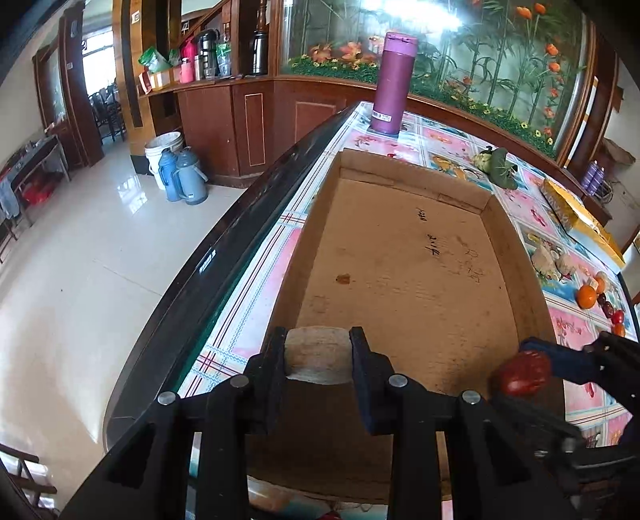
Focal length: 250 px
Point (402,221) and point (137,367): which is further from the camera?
point (402,221)
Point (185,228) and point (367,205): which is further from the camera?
point (185,228)
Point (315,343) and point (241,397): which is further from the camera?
point (315,343)
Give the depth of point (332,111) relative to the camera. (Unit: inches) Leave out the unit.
44.8
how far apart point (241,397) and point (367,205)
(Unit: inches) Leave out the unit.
8.8
